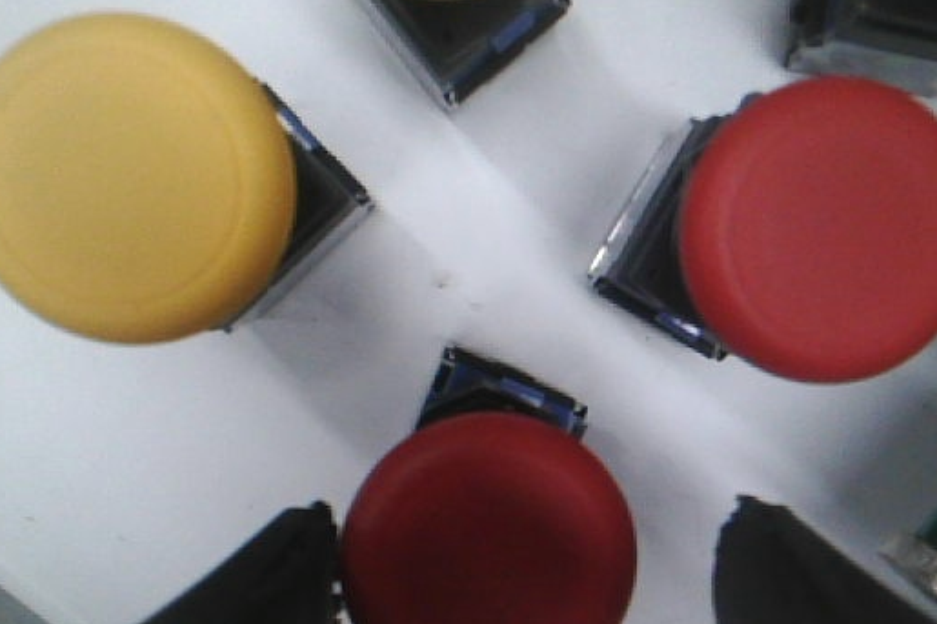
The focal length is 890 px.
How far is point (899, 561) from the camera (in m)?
0.133
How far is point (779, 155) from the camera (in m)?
0.110
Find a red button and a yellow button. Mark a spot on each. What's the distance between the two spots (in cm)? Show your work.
Red button: at (830, 222), depth ≈ 11.1 cm
Yellow button: at (126, 168), depth ≈ 10.3 cm
Difference in the image plane ≈ 8.4 cm
Depth difference = 11.1 - 10.3 = 0.8 cm
Straight-line distance = √(difference in the image plane² + depth difference²) = √(8.4² + 0.8²) = 8.4 cm
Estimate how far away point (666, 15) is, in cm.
18.2
